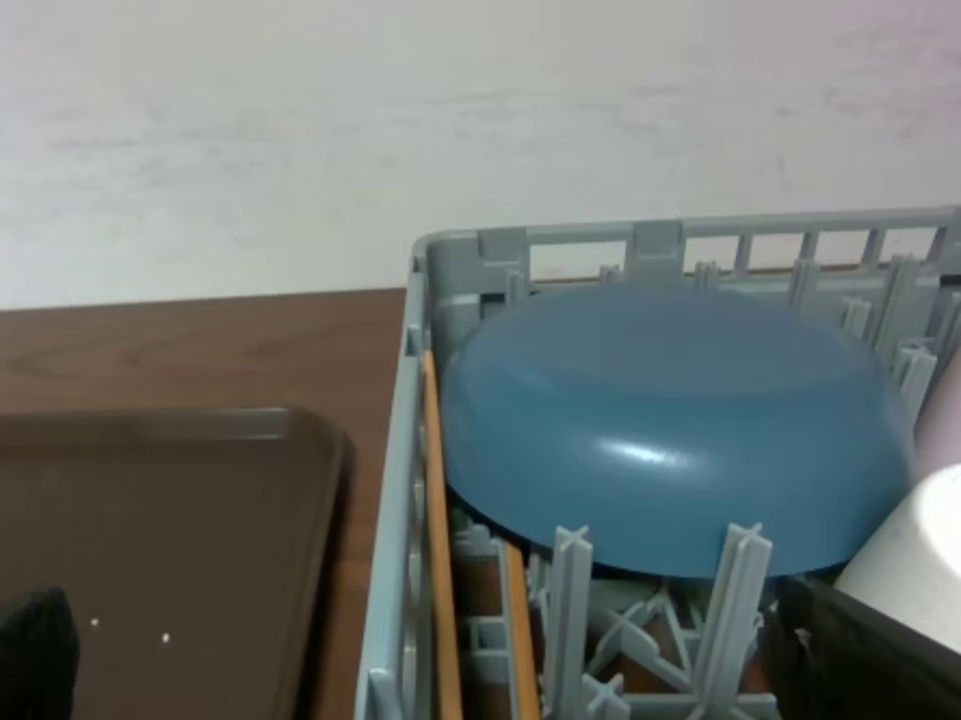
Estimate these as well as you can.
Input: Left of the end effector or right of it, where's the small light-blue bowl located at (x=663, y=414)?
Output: Right
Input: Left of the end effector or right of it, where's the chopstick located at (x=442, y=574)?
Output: Right
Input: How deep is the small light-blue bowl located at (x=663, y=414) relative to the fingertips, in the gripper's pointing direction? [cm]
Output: About 14.4 cm
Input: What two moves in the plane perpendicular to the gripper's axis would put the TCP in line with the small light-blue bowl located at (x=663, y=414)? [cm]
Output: Right by 8.6 cm and down by 3.8 cm
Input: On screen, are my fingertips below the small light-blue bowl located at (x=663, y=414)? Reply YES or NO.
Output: YES
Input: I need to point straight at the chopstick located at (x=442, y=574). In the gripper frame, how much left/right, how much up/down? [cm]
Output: Right by 1.1 cm and down by 9.1 cm
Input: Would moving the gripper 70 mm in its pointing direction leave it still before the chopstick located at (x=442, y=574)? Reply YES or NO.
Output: YES
